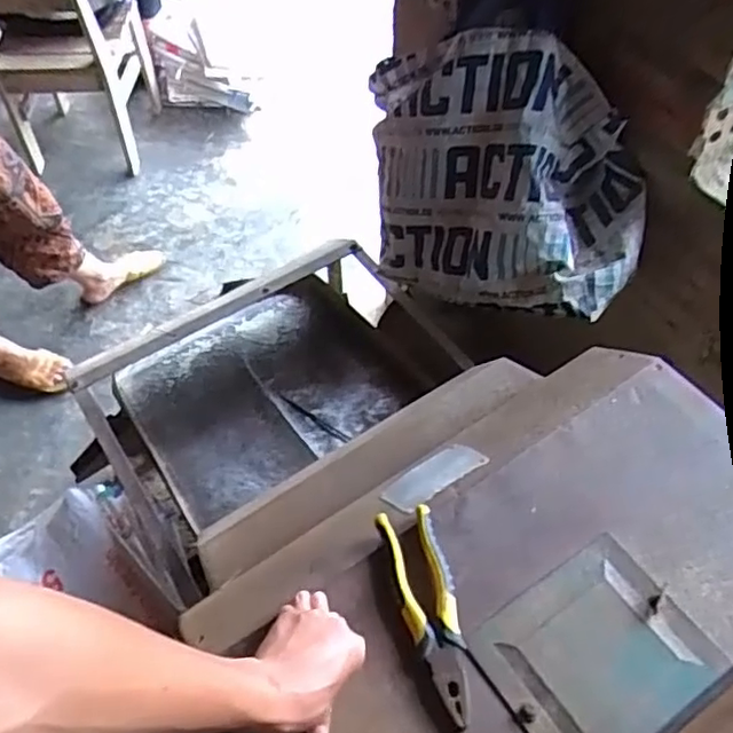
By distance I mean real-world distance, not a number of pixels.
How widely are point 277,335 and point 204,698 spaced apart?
3.474ft

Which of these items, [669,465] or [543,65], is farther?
[543,65]

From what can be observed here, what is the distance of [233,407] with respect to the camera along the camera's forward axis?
1.311m

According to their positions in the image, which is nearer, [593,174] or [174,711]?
[174,711]

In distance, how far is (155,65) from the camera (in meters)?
2.408

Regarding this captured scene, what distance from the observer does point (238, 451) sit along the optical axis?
4.097ft

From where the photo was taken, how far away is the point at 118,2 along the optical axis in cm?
201.0

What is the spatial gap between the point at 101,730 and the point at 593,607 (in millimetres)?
463

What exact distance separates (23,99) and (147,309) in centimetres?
79.8

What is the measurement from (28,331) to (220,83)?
3.447ft

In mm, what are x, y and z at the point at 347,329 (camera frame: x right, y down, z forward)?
(-38, -76, 1424)

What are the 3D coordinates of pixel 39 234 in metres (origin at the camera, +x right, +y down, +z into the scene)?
(-0.732, -0.296, 1.567)

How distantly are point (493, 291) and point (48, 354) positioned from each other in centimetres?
115.3

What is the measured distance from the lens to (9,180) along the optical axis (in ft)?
4.693

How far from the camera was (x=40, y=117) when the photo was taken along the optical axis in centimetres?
242.3

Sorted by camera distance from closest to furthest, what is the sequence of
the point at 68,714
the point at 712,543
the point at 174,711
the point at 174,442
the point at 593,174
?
1. the point at 68,714
2. the point at 174,711
3. the point at 712,543
4. the point at 593,174
5. the point at 174,442

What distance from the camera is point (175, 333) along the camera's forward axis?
1.258 metres

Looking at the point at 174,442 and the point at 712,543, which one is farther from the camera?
the point at 174,442

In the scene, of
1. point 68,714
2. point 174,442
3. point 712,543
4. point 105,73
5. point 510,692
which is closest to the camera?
point 68,714

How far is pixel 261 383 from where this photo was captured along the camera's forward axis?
132.7cm

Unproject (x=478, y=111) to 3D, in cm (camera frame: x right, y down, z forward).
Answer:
(16.4, -37.4, 102.7)

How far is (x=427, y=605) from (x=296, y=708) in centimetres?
18.0

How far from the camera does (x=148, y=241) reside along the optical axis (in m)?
1.997
